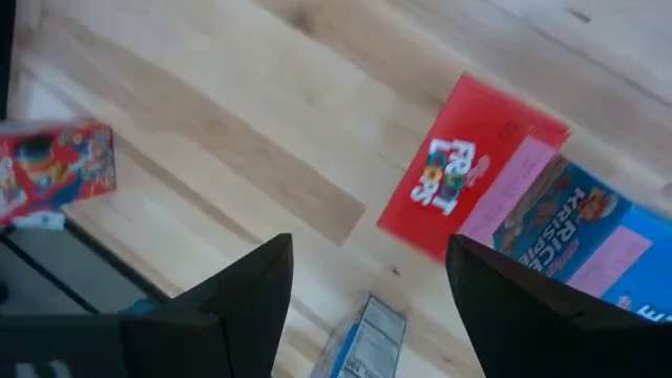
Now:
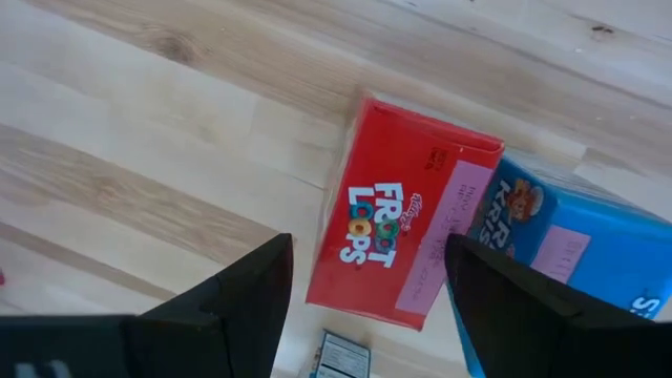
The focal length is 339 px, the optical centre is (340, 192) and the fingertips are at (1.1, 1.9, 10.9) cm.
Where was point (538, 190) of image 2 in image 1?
[612, 197]
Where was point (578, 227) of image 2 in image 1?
[643, 231]
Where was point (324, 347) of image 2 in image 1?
[368, 306]
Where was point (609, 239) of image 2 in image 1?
[670, 248]
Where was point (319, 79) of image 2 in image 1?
[424, 69]
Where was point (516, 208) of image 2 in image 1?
[586, 210]
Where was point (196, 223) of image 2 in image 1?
[282, 174]
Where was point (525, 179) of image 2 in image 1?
[601, 187]
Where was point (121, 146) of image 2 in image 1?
[237, 96]
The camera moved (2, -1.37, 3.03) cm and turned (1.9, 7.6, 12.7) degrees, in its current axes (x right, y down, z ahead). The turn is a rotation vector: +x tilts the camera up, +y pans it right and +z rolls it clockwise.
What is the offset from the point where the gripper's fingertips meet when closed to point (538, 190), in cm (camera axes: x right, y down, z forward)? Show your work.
Same point in image 1: (612, 197)
Lens distortion: small
Corrected for the turn = (612, 197) rotated by (-1.9, -7.6, -12.7) degrees = (541, 157)
Parallax in y = 157 - 190 = -33 px
Pixels from centre = 157 - 192 = -35 px
Depth = (focal length × move down - pixels from centre × move ahead) / parallax = (339 × (-1.37) - (-35) × 3.03) / (-33) = (-464.43 - (-106.05)) / (-33) = -358.38 / (-33) = 10.9 cm
Right of the camera = (x - centre x) × depth / focal length = (538 - 340) × 10.9 / 339 = 6.4 cm
Down from the camera = (y - centre y) × depth / focal length = (190 - 192) × 10.9 / 339 = -0.1 cm
From the fingertips = (right, down, depth) - fingertips = (6.4, -0.1, 10.9) - (1.1, 1.9, 10.9) = (5.3, -2.0, 0.0) cm
Would closing now pinch that exact spot? no
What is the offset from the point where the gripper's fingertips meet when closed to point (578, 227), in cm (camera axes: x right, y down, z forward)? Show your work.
Same point in image 1: (643, 231)
Lens distortion: small
Corrected for the turn = (643, 231) rotated by (-1.9, -7.6, -12.7) degrees = (573, 181)
Parallax in y = 181 - 227 = -46 px
Pixels from centre = 181 - 192 = -11 px
Depth = (focal length × move down - pixels from centre × move ahead) / parallax = (339 × (-1.37) - (-11) × 3.03) / (-46) = (-464.43 - (-33.33)) / (-46) = -431.1 / (-46) = 9.4 cm
Right of the camera = (x - centre x) × depth / focal length = (578 - 340) × 9.4 / 339 = 6.6 cm
Down from the camera = (y - centre y) × depth / focal length = (227 - 192) × 9.4 / 339 = 1.0 cm
From the fingertips = (right, down, depth) - fingertips = (6.6, 1.0, 9.4) - (1.1, 1.9, 10.9) = (5.5, -0.9, -1.5) cm
Would closing now pinch that exact spot? no
